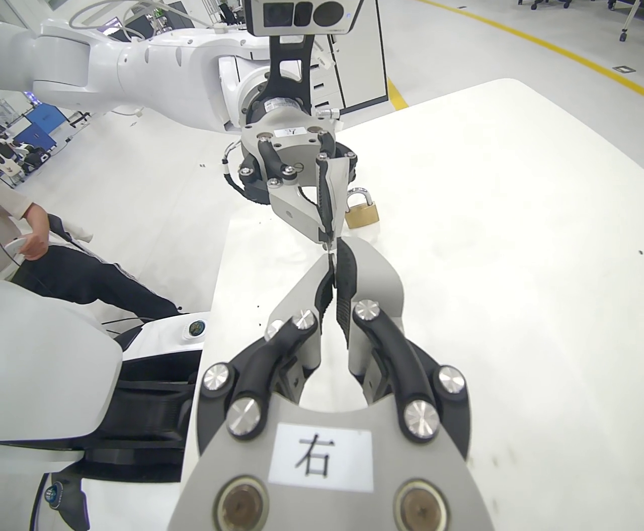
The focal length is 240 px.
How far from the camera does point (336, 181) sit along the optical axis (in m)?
0.141

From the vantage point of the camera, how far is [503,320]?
0.724 ft

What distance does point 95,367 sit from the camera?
1.094 feet

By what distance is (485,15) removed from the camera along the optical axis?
269.3 cm

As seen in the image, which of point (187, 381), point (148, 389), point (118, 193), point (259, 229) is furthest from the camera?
point (118, 193)

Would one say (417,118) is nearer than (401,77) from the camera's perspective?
Yes

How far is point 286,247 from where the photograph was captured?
366mm

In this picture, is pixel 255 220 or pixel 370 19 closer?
pixel 255 220

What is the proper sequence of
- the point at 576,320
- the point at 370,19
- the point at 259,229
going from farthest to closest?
the point at 370,19 > the point at 259,229 > the point at 576,320

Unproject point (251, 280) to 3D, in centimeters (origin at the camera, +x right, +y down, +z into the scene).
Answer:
(-11.9, 4.1, 35.1)

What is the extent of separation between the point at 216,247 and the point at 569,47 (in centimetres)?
328.4

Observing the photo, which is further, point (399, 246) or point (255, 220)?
point (255, 220)

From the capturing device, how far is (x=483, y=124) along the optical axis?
38.6 centimetres

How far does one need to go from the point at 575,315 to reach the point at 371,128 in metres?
0.437

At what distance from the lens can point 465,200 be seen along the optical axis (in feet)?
1.023

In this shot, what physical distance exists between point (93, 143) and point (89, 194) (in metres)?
1.501

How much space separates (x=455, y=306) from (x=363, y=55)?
1.887m

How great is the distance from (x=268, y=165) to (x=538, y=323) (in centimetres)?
26.4

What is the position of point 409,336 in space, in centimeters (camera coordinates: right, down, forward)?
(7.7, 8.3, 23.8)

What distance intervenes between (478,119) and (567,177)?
18.1 centimetres

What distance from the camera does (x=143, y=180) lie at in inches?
95.88

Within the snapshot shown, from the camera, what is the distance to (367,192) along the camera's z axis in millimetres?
312

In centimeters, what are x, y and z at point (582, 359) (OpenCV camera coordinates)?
(20.5, 8.9, 18.5)
